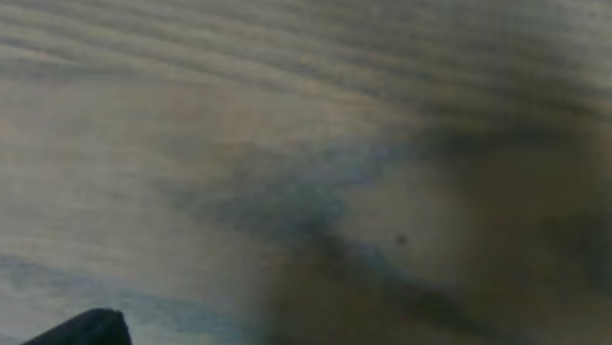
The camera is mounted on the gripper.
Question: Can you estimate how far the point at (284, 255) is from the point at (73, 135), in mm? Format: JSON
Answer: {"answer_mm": 78}

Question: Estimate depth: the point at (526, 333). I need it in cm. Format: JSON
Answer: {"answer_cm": 18.8}

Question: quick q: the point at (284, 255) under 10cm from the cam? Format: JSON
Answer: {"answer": false}

